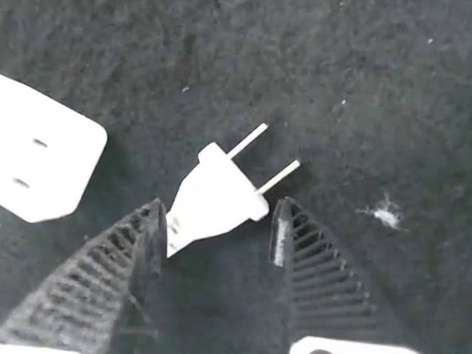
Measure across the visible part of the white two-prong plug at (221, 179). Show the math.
Physical size ~ 2.3 cm
Opposite edges: (207, 145), (239, 224)
Size in the image = sqrt((239 - 207)**2 + (224 - 145)**2) = 85 px
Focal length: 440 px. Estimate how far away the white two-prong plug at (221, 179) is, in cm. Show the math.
Depth = focal length * physical size / size in the image = 440 * 2.3 / 85 = 11.9 cm
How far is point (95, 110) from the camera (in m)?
0.13
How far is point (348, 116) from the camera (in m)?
0.12
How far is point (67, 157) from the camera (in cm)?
11.8
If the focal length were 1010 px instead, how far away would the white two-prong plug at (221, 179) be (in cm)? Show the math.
Depth = focal length * physical size / size in the image = 1010 * 2.3 / 85 = 27.3 cm
